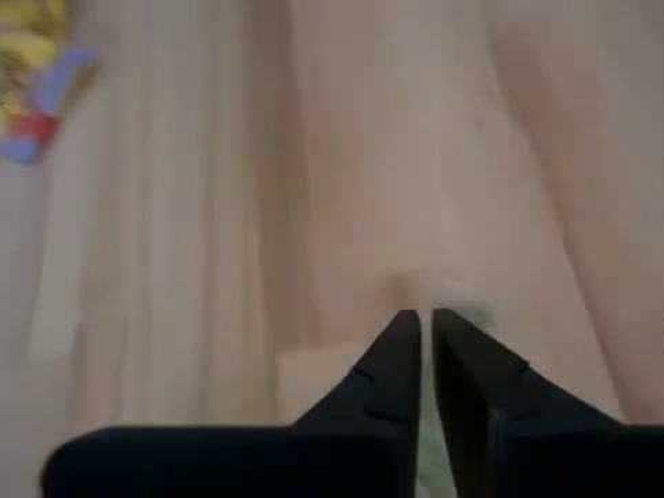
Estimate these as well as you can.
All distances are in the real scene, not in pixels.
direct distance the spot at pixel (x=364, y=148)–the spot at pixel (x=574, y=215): 11 centimetres.
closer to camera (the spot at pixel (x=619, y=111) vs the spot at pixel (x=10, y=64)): The spot at pixel (x=619, y=111).
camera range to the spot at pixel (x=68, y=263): 24 centimetres.
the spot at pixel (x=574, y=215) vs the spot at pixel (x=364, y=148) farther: The spot at pixel (x=364, y=148).
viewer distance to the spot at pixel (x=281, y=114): 25 centimetres.
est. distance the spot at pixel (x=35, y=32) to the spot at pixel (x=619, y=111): 35 centimetres.
